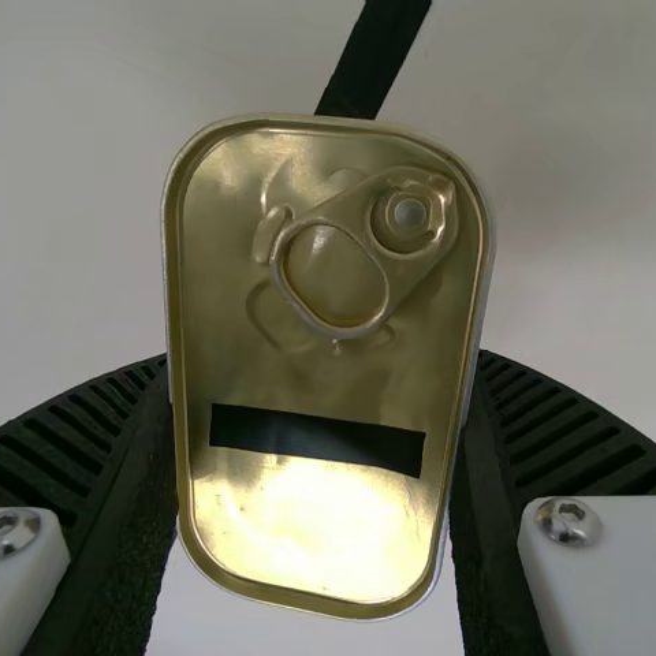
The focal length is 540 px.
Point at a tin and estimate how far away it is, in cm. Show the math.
Position in the image: (331, 371)
Endpoints: (325, 119), (325, 614)
Size in the image = 614 - 119 = 495 px
Real size ≈ 9.0 cm
Distance = focal length · real size / size in the image = 540 · 9.0 / 495 = 9.8 cm
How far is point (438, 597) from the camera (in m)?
0.210
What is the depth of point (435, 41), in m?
0.175
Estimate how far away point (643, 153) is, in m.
0.173
